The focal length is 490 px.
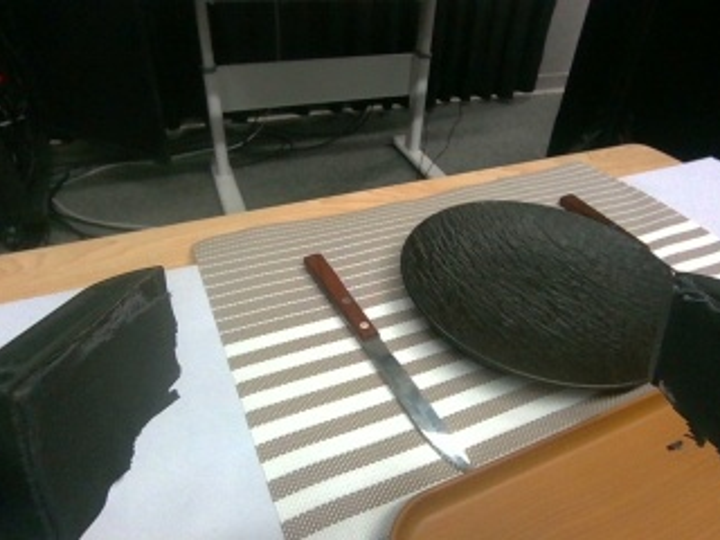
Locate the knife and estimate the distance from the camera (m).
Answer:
[379,349], 0.319 m

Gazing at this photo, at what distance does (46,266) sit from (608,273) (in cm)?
46.3

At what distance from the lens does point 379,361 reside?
31.2 centimetres

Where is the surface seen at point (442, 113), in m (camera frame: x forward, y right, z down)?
(2.378, 0.402, -0.763)

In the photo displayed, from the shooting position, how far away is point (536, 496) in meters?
0.246

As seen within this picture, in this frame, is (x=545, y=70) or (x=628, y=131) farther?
(x=545, y=70)

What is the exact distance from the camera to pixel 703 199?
0.514 m

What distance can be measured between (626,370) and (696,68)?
121.6 cm

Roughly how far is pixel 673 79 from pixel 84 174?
1.922 m

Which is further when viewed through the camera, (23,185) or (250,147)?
(250,147)

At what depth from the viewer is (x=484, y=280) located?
37.2cm

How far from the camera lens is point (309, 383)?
0.303 meters

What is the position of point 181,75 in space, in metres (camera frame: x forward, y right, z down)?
(1.918, -0.701, -0.763)

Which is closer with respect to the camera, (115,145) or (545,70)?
(115,145)

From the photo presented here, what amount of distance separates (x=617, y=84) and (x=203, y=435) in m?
1.549

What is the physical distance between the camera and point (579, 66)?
142.8 centimetres

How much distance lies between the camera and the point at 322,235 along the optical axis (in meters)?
0.432

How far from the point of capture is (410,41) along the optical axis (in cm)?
201.1
